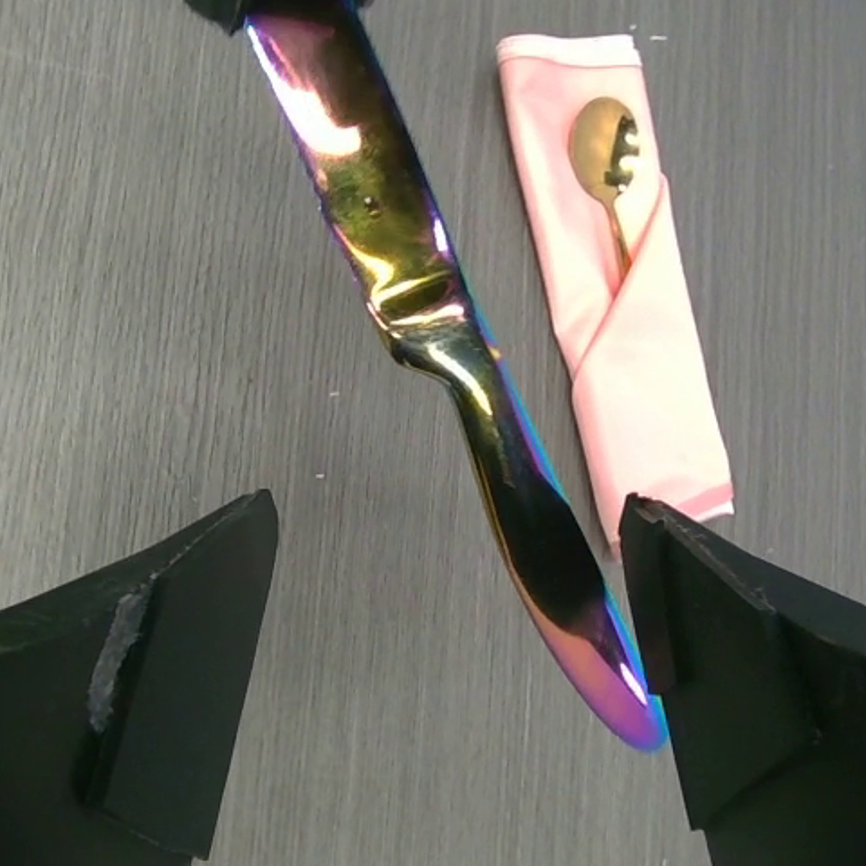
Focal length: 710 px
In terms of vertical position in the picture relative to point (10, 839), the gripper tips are further up.
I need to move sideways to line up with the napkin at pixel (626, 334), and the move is 81 mm right.
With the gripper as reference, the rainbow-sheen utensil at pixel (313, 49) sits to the left.
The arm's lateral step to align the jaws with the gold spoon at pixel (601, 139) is 68 mm right.
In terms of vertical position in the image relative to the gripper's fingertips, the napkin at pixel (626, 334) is further up.
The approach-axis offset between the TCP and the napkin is 172 mm.
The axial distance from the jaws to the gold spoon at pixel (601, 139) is 241 mm.
